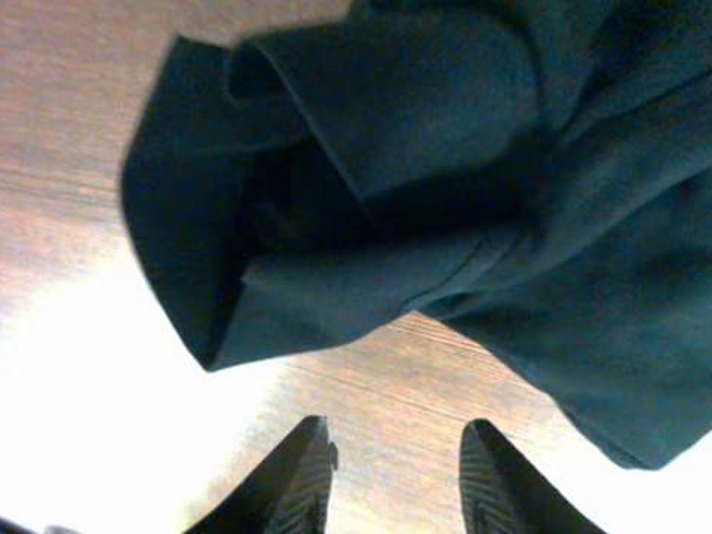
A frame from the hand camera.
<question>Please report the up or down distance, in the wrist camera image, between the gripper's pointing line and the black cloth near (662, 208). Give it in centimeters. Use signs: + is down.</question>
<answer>-1.4</answer>
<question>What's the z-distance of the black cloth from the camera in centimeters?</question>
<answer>18.7</answer>
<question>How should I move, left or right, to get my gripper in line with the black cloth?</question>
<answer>right</answer>
